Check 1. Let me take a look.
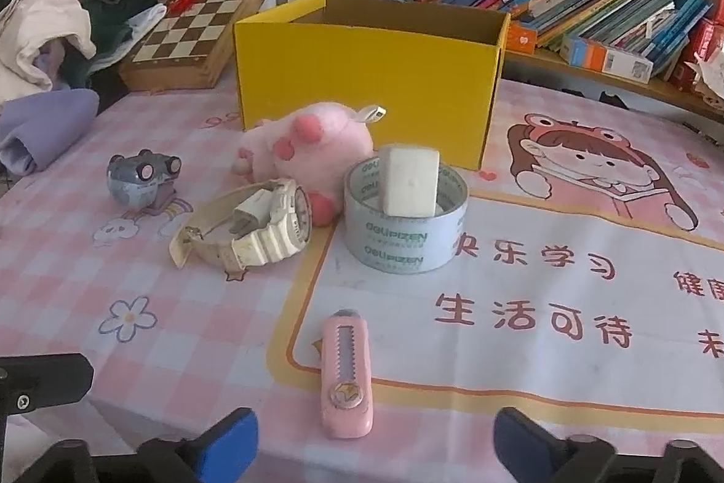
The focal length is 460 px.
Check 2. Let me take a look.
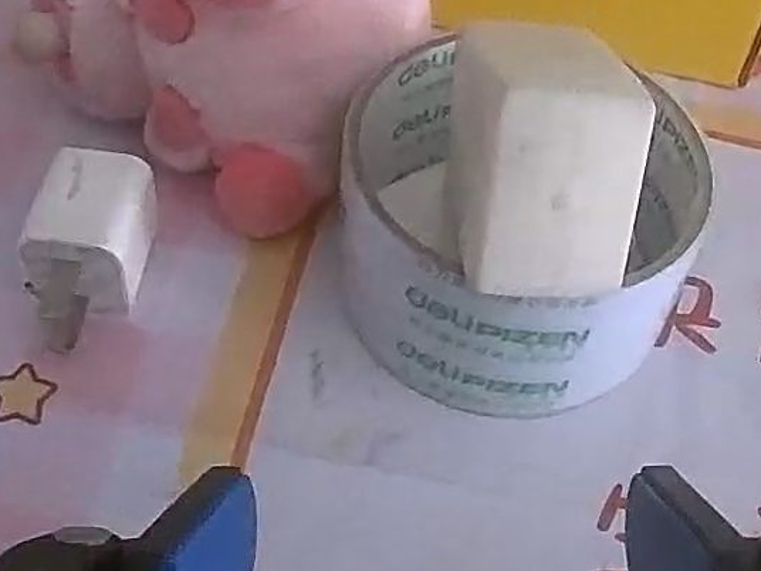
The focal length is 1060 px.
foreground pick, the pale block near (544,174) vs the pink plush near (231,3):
pale block
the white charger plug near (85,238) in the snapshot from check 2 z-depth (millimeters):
222
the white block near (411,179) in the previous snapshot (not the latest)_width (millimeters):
34
